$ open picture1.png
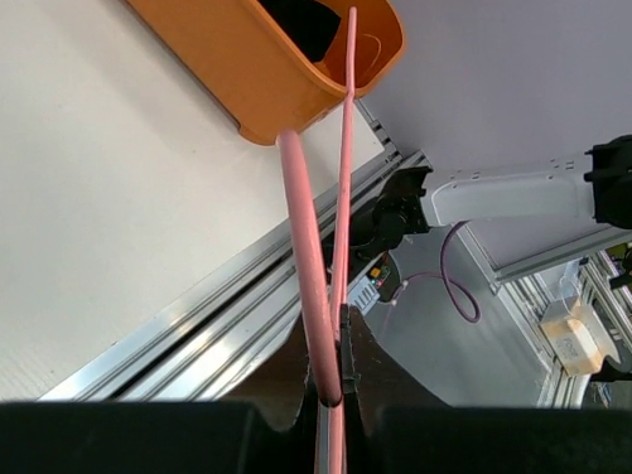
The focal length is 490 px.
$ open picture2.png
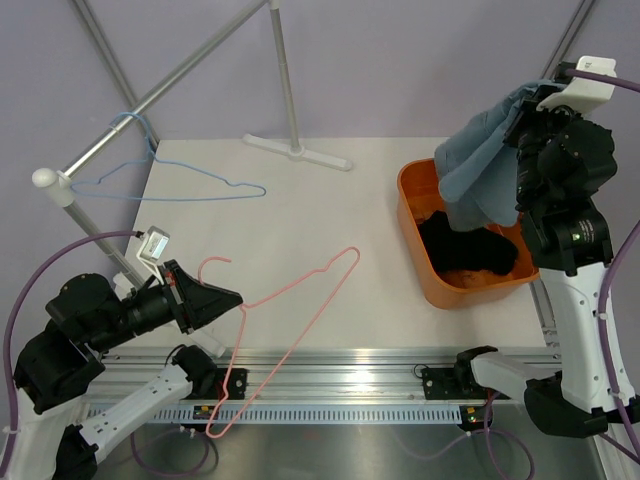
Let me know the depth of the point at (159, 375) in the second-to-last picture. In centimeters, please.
48.2 centimetres
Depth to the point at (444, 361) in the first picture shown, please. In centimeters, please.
76.1 centimetres
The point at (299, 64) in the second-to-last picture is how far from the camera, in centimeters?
54.0 centimetres
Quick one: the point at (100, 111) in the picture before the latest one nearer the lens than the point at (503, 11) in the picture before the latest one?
yep
